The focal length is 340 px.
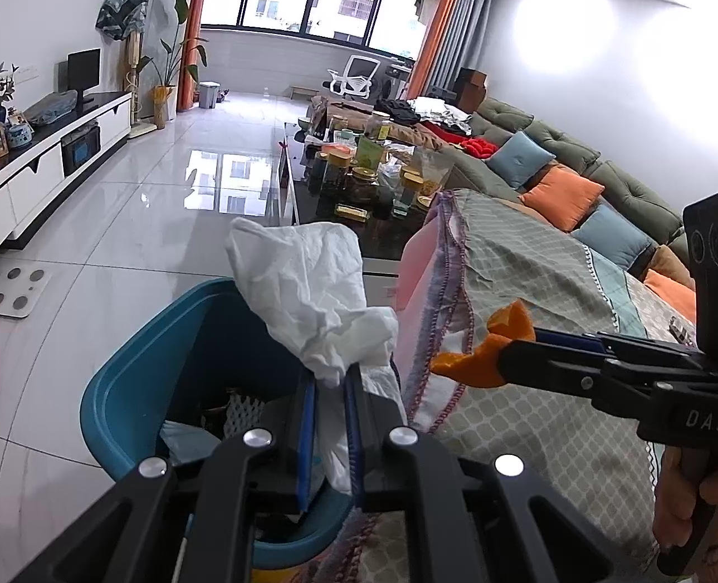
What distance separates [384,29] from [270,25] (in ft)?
4.945

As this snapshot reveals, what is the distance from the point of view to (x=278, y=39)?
133.44 inches

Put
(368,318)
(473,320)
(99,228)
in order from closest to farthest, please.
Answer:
(368,318)
(473,320)
(99,228)

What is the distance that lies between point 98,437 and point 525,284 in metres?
0.355

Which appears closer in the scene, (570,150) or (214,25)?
(570,150)

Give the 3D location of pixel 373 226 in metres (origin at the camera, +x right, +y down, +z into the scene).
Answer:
(0.044, -0.191, 1.004)

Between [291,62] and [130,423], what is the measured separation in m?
4.580

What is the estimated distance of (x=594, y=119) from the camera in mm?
1782

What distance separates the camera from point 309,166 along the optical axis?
1.237 meters

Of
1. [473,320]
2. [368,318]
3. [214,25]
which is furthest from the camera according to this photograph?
[214,25]

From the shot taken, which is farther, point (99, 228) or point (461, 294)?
point (99, 228)

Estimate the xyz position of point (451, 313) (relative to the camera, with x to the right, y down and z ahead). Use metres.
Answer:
(0.063, 0.015, 0.226)

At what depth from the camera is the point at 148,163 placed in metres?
1.775

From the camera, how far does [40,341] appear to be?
73.0cm

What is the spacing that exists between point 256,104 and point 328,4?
180.5 cm

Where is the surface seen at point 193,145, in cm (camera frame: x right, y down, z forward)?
(-120.0, -107.6, 213.6)

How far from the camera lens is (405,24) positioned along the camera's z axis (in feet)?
11.727

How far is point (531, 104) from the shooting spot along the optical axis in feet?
7.763

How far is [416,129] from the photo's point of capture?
92.75 inches

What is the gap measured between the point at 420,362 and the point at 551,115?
2.882 meters

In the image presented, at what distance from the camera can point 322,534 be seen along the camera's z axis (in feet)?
0.476

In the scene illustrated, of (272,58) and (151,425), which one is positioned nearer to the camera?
(151,425)

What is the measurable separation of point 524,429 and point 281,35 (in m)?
4.696
